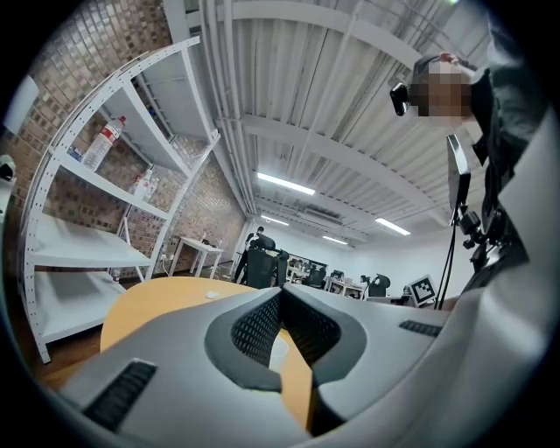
Query: Estimate the camera's range to point (x=382, y=249).
Result: 3.91 meters
Query: What's the range from the camera to point (x=191, y=286)?
Result: 0.51 meters
Query: Report the depth value at point (x=196, y=220).
Result: 2.25 meters
Query: Farther one, point (x=367, y=242) or point (x=161, y=179)?
Result: Point (x=367, y=242)
